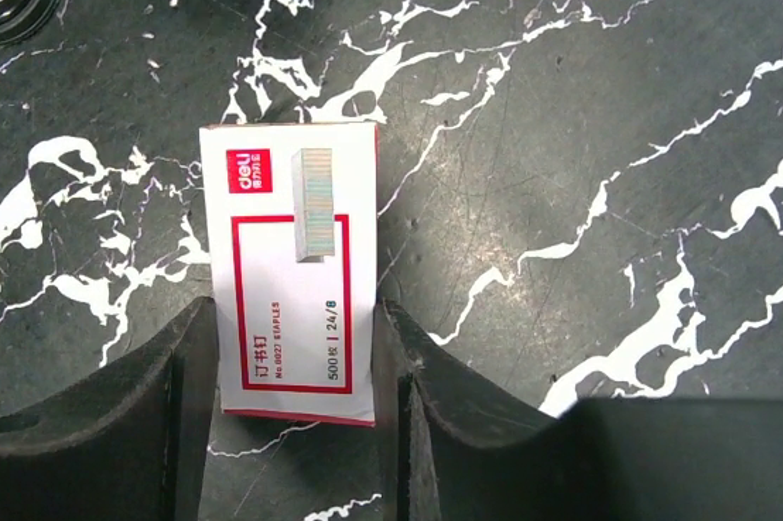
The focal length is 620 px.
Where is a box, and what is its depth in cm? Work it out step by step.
Pixel: (287, 172)
Endpoints: (289, 124), (289, 418)
Size in the image = 418 - 124 = 294 px
True size ≈ 7.0 cm
Distance = focal length · true size / size in the image = 620 · 7.0 / 294 = 14.8 cm
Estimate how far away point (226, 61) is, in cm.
16.7
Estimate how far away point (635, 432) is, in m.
0.033
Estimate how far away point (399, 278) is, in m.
0.167
